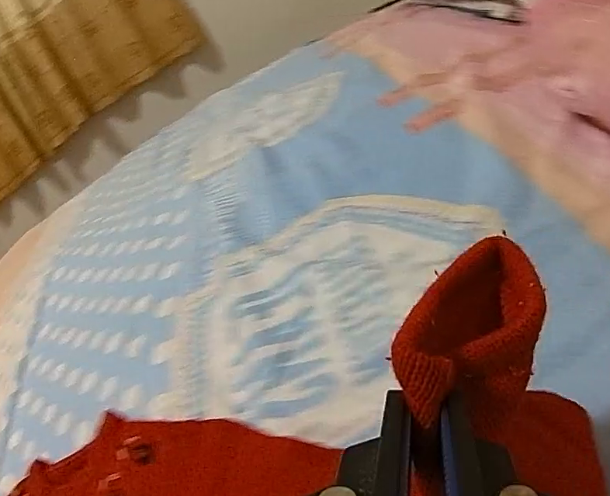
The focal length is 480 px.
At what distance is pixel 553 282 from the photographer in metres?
0.306

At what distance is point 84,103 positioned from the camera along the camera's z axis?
1.902 meters

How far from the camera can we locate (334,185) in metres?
0.559

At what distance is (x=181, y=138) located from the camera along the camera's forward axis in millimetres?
1107

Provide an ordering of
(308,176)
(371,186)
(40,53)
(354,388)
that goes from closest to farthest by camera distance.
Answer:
(354,388), (371,186), (308,176), (40,53)

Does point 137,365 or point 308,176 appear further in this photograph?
point 308,176

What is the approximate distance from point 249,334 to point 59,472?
27.0 centimetres

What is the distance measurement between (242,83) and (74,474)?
1080 mm

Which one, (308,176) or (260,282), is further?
(308,176)

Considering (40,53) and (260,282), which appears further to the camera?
(40,53)

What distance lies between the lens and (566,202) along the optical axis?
1.164 feet

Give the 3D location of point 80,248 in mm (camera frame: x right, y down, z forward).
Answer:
(-456, -6, 888)

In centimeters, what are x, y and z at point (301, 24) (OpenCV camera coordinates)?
(-5.7, -97.7, 195.1)

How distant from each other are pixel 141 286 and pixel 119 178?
0.640 meters

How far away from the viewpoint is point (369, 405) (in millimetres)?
316

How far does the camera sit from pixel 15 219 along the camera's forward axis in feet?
6.989

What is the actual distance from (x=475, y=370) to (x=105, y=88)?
214.7 cm

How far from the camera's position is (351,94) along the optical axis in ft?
2.487

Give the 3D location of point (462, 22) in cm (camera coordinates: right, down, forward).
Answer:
(28.2, -44.7, 82.3)

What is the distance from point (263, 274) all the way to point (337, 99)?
393 millimetres

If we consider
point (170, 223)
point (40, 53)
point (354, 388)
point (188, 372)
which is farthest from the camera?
point (40, 53)

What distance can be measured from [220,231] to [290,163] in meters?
0.137

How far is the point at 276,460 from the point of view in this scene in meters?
0.314
